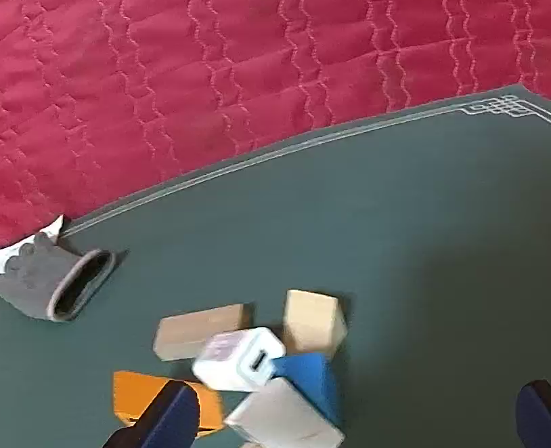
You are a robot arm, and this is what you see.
Range to the point at (276, 136)? Measure in inches. Digits only.
Answer:
20.2
Range to the point at (260, 71)? Measure in inches. Digits only.
Answer:
18.9
Range to the point at (463, 69)? Measure in inches. Digits only.
Answer:
19.0
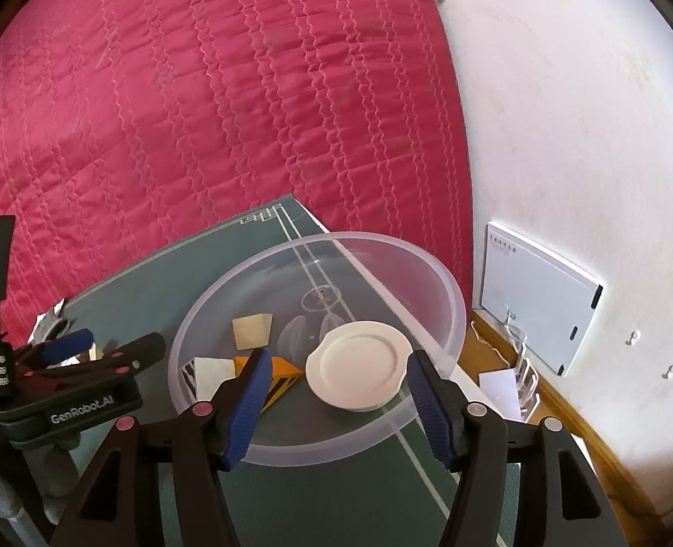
Range to the point at (192, 177)? Measure in inches. Digits only.
Answer:
19.4
Range to the point at (415, 276)? Measure in inches. Digits only.
Answer:
9.0
Range to the point at (390, 110)? Measure in inches. Digits only.
Answer:
21.8
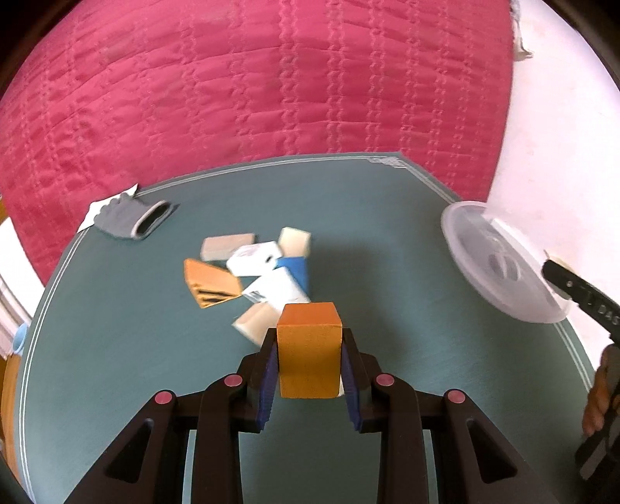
Range to the point at (275, 72)? Measure in inches. Digits only.
Answer:
13.9
Range to the point at (157, 349)? Measure in inches. Digits only.
Answer:
7.0
Range to the point at (315, 176)? Measure in inches. Digits only.
Answer:
16.1
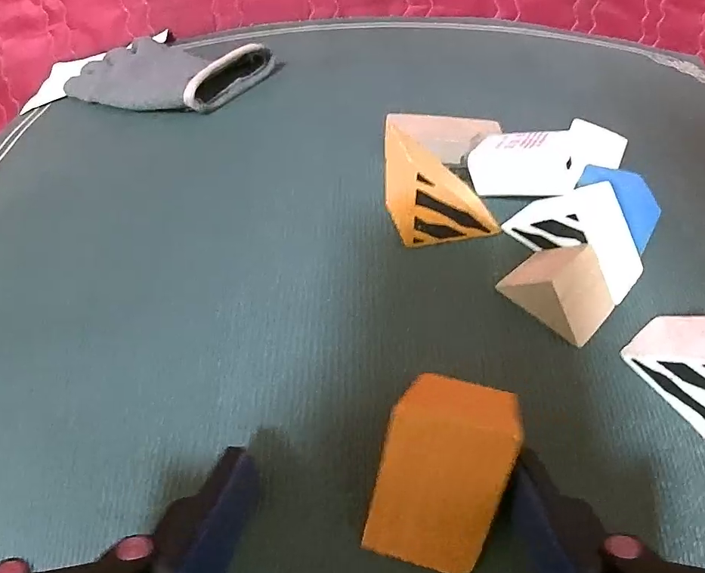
Range to the point at (325, 156)? Measure in inches. Digits only.
Answer:
9.2
Range to the point at (323, 77)? Measure in inches. Digits only.
Answer:
12.4
Range to the point at (207, 246)? Measure in inches. Digits only.
Answer:
7.5
